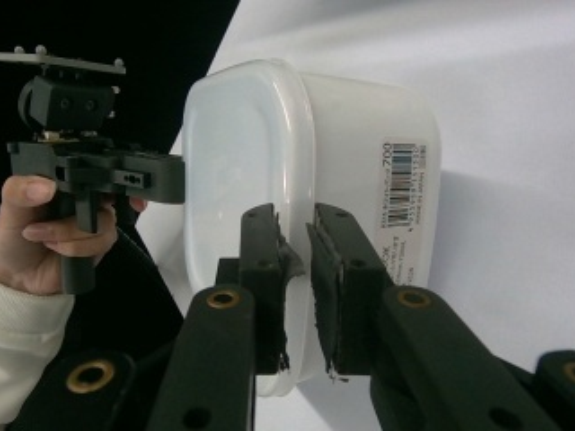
How far into the scene is the point at x=559, y=358, counting from the camera?
60 mm

Determine the additional camera distance of the point at x=105, y=140 over the point at x=268, y=322.
193 mm

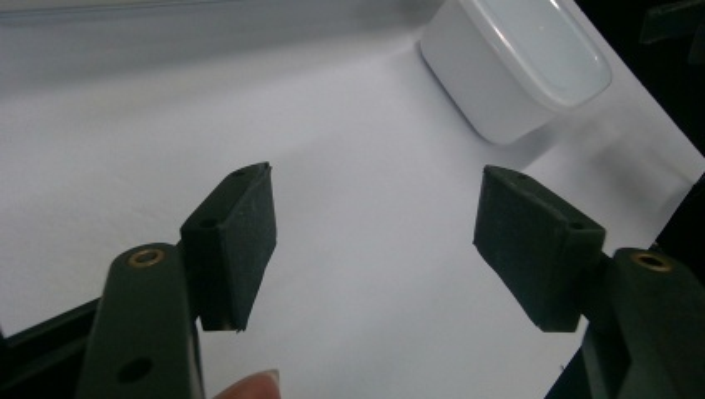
How far into the scene is the point at x=567, y=280, counting from the camera?
76 mm

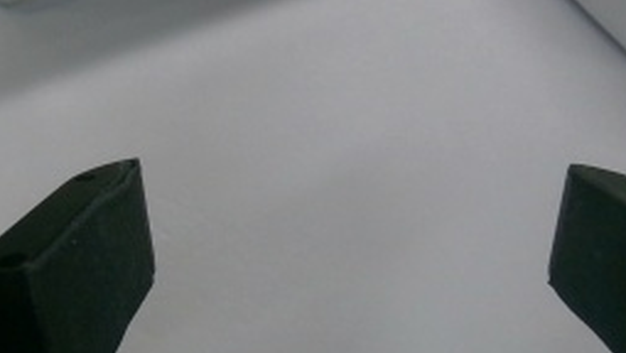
How far into the scene is the point at x=484, y=197, counting from the camera?
221 mm

